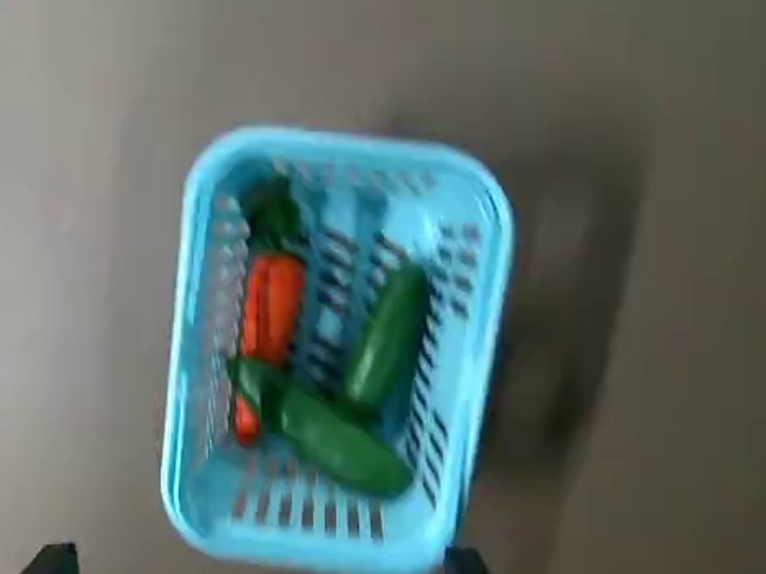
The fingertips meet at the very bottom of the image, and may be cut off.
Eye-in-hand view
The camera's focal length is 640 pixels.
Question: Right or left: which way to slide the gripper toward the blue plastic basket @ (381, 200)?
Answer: right

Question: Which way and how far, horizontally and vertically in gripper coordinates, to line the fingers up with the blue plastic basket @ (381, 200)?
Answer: 0.074 m to the right / 0.118 m up

